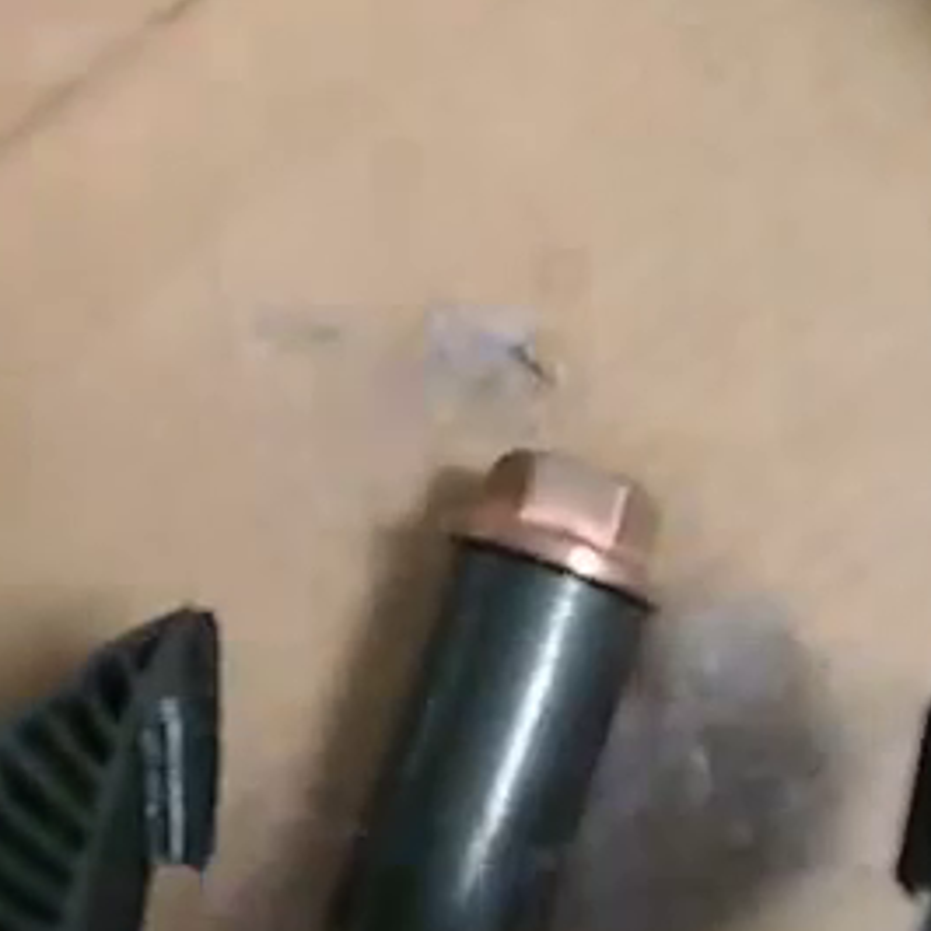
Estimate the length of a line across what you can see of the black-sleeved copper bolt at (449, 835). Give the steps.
Physical size ≈ 1.6 cm
Opposite edges: (369, 809), (559, 871)
Size in pixels = √((559 - 369)² + (871 - 809)²) = 200 px
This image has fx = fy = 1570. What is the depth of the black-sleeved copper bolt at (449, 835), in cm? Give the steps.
Depth = focal length · physical size / size in pixels = 1570 · 1.6 / 200 = 12.6 cm
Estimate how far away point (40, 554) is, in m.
0.159
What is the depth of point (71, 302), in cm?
16.7
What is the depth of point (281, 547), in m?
0.153
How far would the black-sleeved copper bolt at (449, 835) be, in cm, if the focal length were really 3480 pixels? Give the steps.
Depth = focal length · physical size / size in pixels = 3480 · 1.6 / 200 = 27.8 cm
